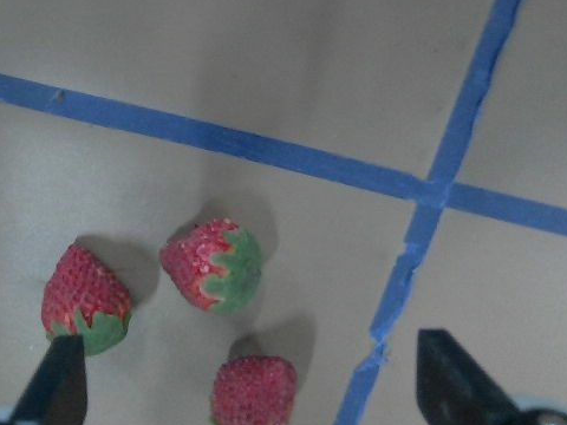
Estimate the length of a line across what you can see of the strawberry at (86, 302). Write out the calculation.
Actual size ≈ 3.2 cm
Edge pixels: (47, 283), (127, 323)
Apparent size = √((127 − 47)² + (323 − 283)²) = 89 px
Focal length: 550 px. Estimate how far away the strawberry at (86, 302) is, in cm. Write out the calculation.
Distance = focal length × actual size ÷ apparent size = 550 × 3.2 ÷ 89 = 19.8 cm
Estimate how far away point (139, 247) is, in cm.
20.6
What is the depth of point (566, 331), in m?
0.208
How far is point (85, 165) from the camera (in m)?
0.198
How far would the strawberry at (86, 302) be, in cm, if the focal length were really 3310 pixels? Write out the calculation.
Distance = focal length × actual size ÷ apparent size = 3310 × 3.2 ÷ 89 = 119.0 cm
